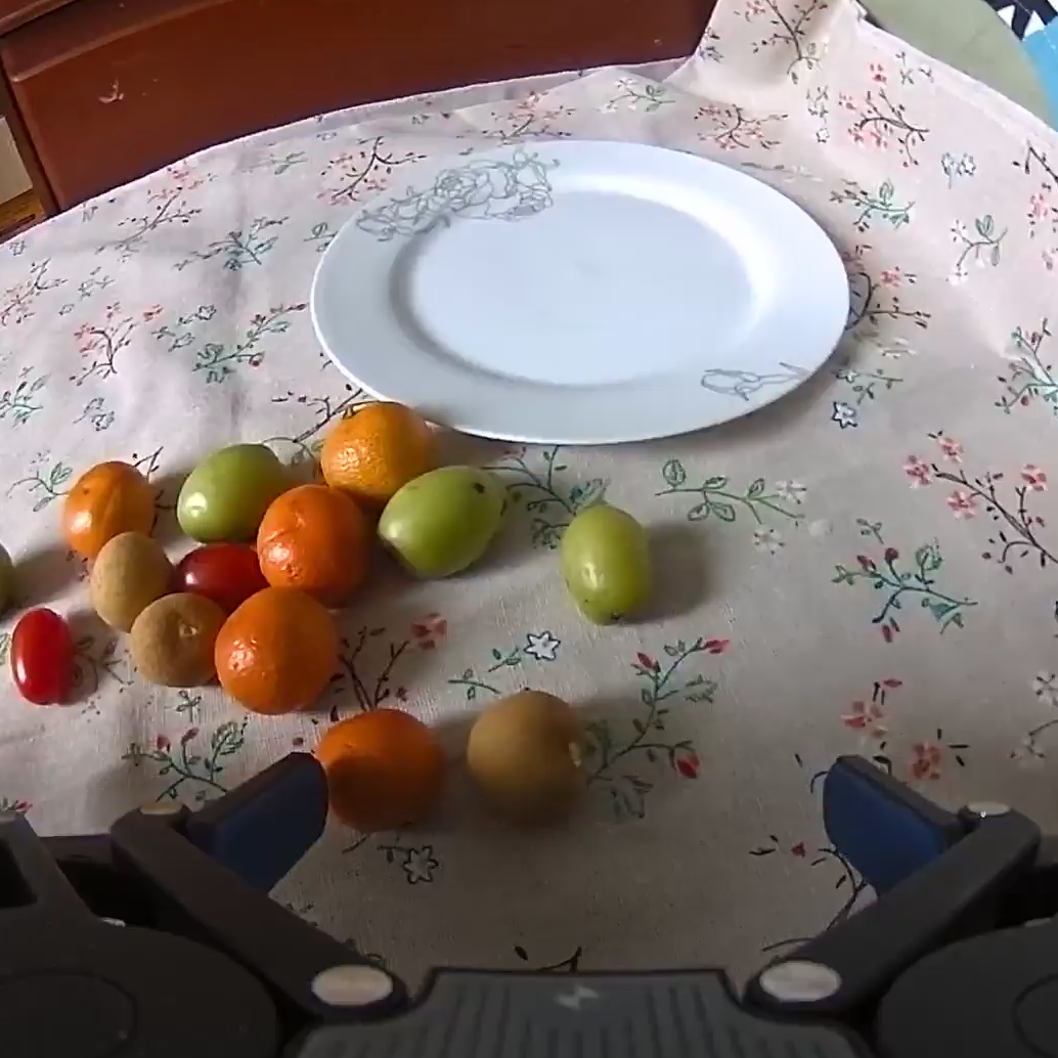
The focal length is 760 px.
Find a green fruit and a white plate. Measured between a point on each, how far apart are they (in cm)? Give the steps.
Green fruit: pixel (440, 520), depth ≈ 19.5 cm
White plate: pixel (547, 289), depth ≈ 27.4 cm
Offset across the image ≈ 9.8 cm
Depth offset = 27.4 − 19.5 = 7.9 cm
Distance = √(offset across the image² + depth offset²) = √(9.8² + 7.9²) = 12.6 cm
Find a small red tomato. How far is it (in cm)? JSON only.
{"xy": [42, 645], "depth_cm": 18.4}
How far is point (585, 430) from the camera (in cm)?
22.0
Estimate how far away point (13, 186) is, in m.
0.408
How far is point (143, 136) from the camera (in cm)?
32.9
